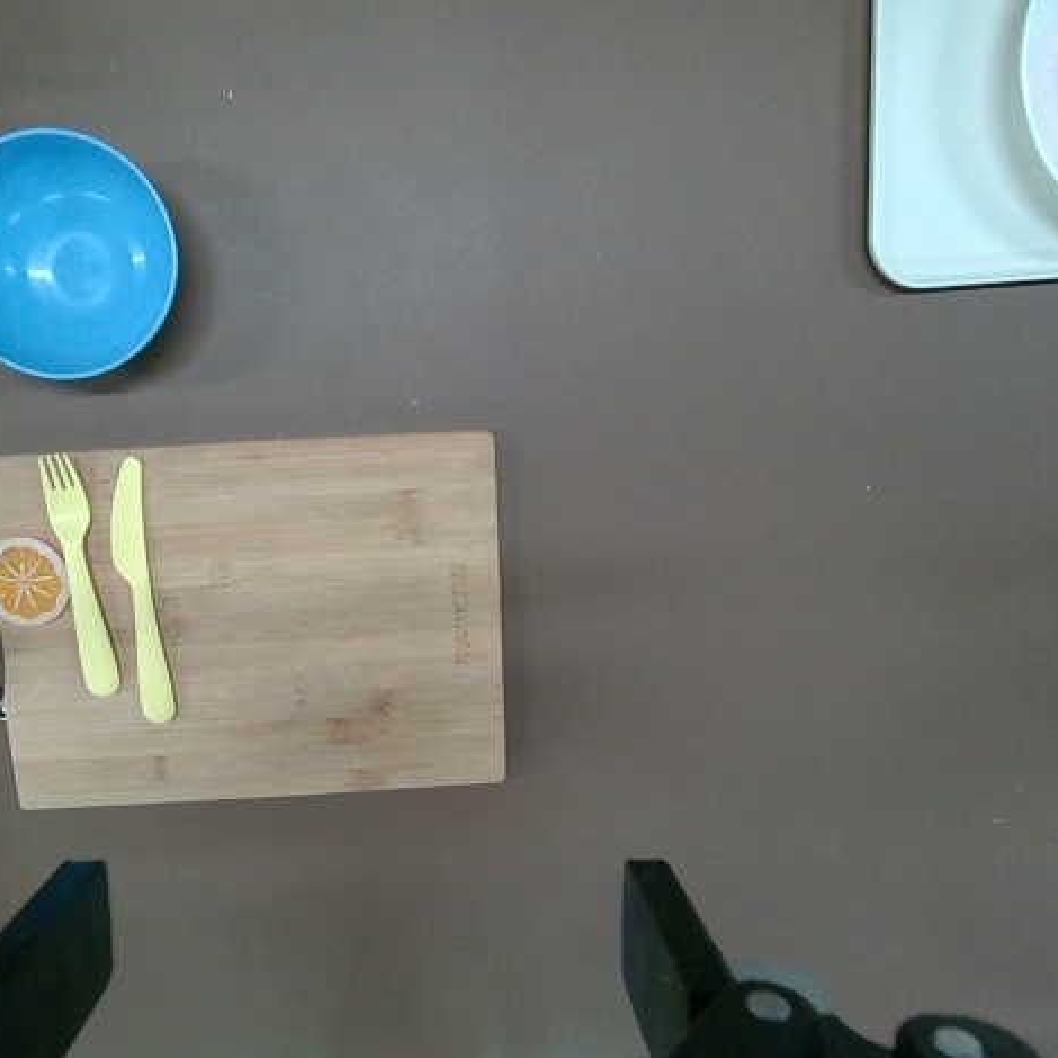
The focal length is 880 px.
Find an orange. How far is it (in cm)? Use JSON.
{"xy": [23, 572], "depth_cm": 55.5}
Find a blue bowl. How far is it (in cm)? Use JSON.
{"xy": [52, 237], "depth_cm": 52.2}
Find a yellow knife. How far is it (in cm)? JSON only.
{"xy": [129, 518], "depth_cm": 55.3}
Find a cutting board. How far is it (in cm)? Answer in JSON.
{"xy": [329, 575], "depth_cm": 56.7}
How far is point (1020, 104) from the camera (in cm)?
54.0
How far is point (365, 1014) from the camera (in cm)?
63.7
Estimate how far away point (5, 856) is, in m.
0.605
